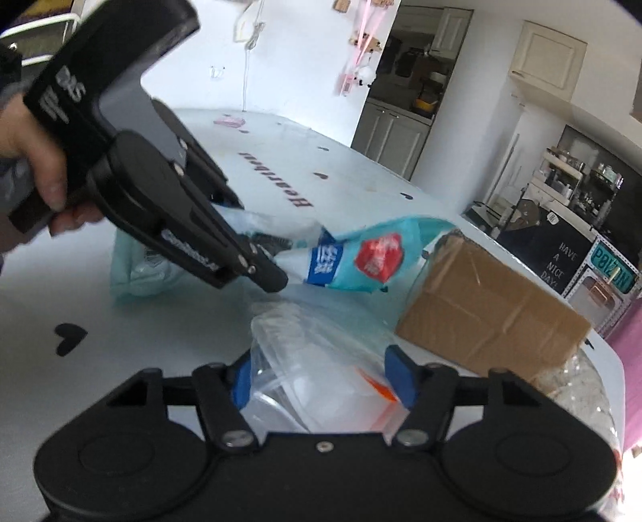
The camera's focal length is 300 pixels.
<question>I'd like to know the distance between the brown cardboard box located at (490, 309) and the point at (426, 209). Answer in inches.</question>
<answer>15.1 inches</answer>
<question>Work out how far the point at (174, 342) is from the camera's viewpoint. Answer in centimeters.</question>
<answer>16.3 centimeters</answer>
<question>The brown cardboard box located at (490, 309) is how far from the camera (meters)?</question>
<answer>0.176 meters</answer>
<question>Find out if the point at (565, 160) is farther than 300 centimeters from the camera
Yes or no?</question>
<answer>no</answer>
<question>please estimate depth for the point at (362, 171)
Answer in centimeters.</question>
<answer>59.1 centimeters</answer>
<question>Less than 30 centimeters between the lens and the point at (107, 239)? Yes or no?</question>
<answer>yes</answer>
